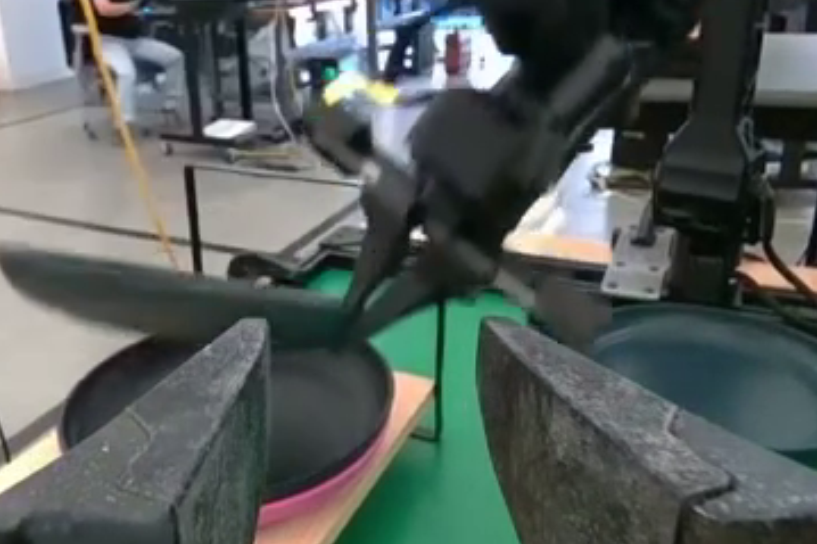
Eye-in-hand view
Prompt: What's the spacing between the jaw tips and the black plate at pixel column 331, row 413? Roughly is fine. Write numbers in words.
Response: three hundred forty-one millimetres

